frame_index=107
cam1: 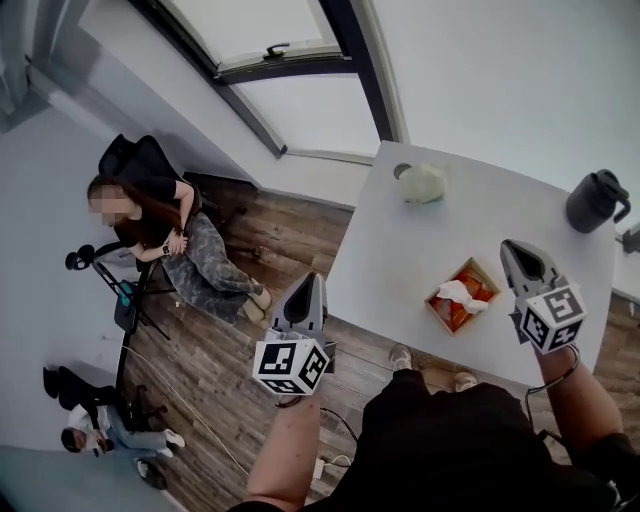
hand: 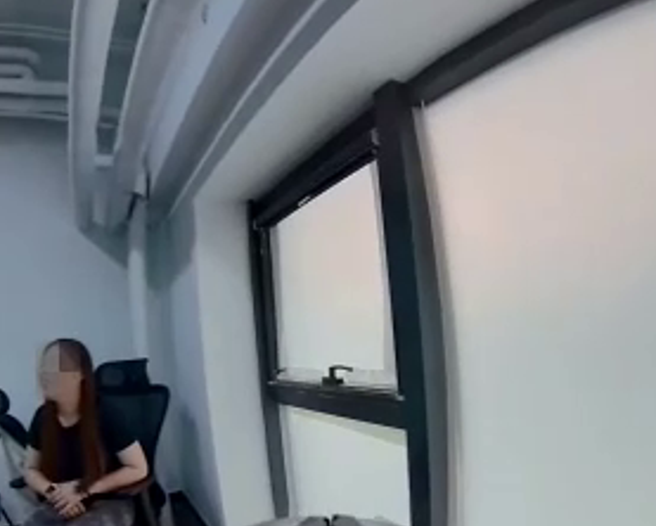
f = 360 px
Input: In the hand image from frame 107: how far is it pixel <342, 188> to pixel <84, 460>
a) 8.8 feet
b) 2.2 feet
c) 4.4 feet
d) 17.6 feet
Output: c) 4.4 feet
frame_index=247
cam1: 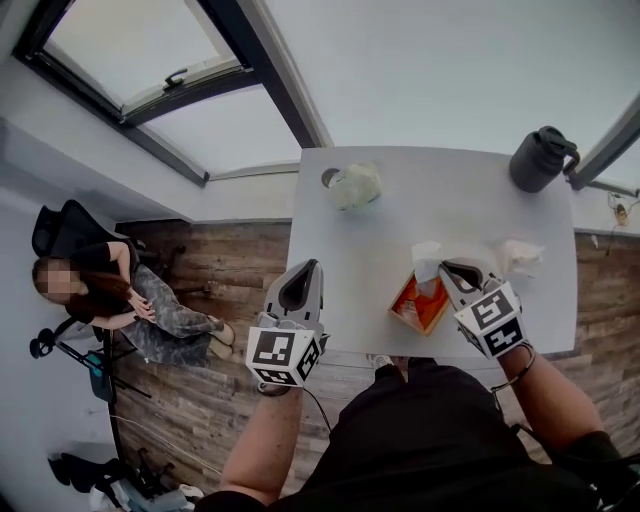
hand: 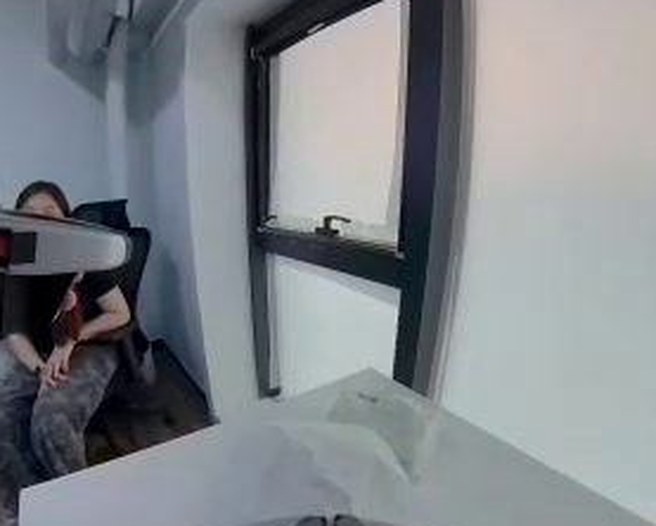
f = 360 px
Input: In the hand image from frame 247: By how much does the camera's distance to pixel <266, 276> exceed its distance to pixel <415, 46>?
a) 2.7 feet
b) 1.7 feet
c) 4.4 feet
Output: a) 2.7 feet
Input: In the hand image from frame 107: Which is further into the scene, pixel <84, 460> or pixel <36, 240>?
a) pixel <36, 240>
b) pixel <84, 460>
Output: a) pixel <36, 240>
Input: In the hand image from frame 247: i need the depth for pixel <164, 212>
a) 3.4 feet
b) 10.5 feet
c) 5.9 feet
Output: c) 5.9 feet
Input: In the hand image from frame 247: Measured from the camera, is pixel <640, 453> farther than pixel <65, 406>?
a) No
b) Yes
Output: a) No
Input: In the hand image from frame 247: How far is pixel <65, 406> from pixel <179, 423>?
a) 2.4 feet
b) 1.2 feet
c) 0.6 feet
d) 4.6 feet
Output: a) 2.4 feet
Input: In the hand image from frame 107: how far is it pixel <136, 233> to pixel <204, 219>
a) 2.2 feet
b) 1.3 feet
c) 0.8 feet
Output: a) 2.2 feet
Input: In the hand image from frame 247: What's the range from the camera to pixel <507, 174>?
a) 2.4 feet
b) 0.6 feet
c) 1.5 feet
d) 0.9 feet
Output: a) 2.4 feet
